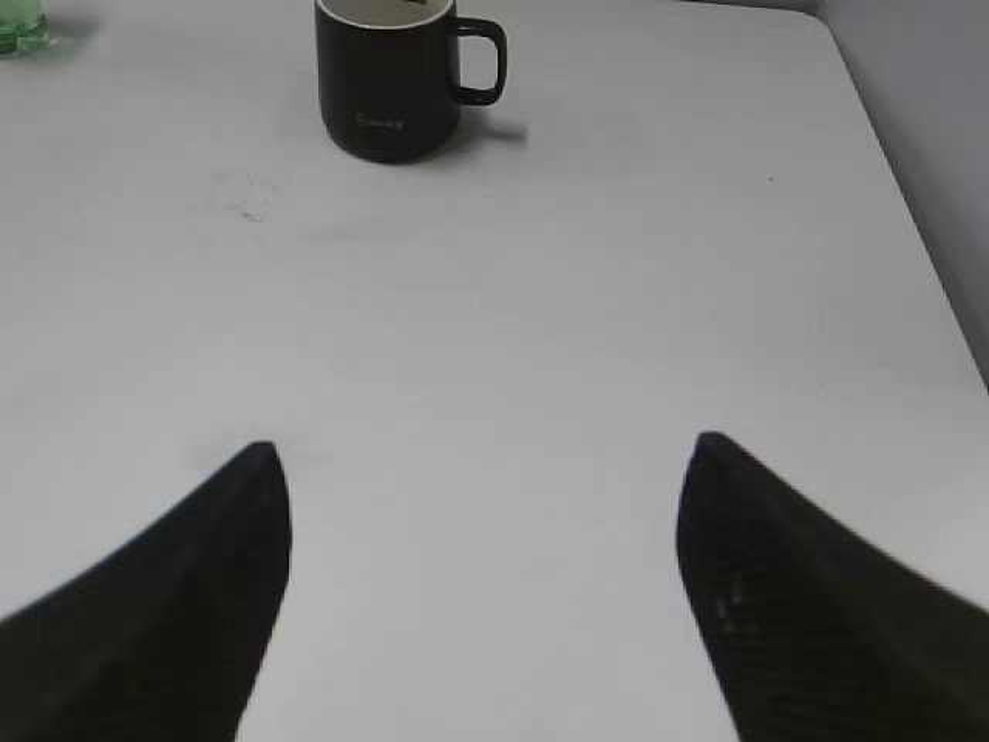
Query: How far am I from the mug located at <387, 79>, measured at the fingertips? Use mm. Tell me briefly.
Result: Straight-line range from the fingertips to the mug located at <387, 79>: 362 millimetres.
